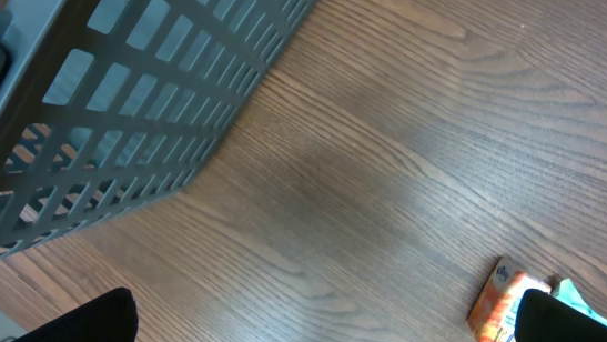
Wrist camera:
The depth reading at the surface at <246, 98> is 37 centimeters.
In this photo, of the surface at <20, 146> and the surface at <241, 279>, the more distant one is the surface at <241, 279>.
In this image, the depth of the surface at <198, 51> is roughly 23 centimeters.
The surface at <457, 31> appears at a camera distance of 34 centimeters.
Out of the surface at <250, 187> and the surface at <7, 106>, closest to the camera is the surface at <7, 106>.
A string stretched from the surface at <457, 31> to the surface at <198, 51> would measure 24 centimeters.
